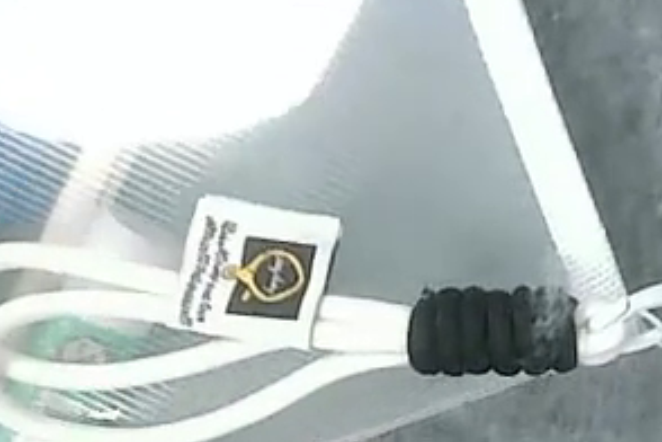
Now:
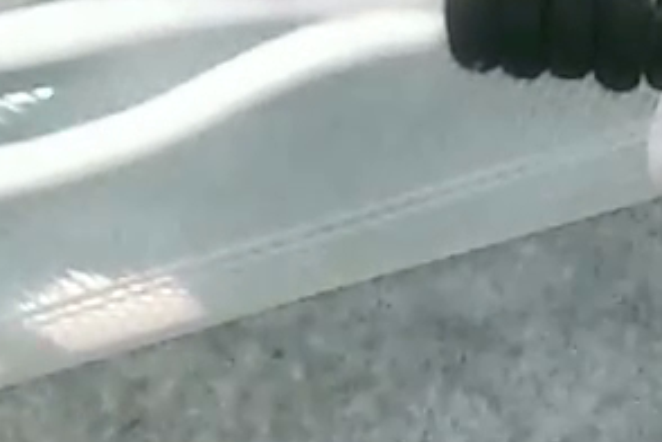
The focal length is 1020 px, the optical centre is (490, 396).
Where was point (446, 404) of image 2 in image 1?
out of view
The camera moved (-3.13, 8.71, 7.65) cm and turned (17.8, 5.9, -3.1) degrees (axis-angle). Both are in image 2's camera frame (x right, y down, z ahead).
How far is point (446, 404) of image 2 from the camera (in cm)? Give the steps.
Match in image 1: out of view, so can't triangulate
Estimated depth ≈ 14.0 cm
